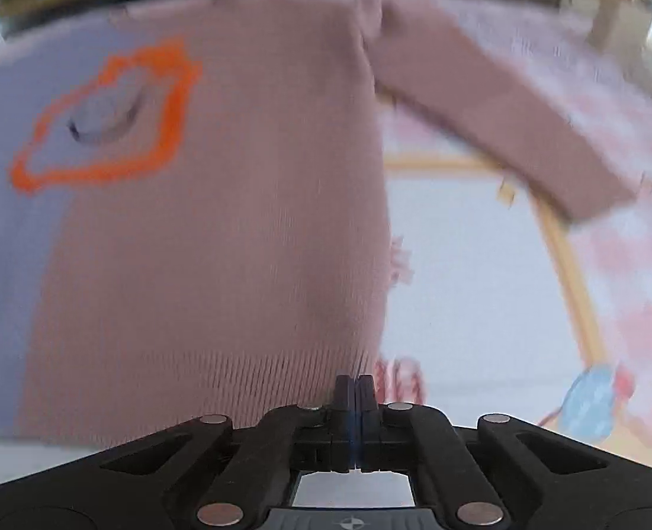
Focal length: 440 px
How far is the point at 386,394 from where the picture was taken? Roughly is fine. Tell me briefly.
The point at 386,394 sits 7in from the camera.
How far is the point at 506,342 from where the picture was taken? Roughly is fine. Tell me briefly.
The point at 506,342 sits 7in from the camera.
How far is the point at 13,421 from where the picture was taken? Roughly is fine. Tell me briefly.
The point at 13,421 sits 6in from the camera.
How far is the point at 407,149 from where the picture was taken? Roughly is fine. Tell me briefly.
The point at 407,149 sits 10in from the camera.
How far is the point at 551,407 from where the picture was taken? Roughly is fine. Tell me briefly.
The point at 551,407 sits 7in from the camera.
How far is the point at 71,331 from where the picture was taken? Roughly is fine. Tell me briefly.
The point at 71,331 sits 7in from the camera.
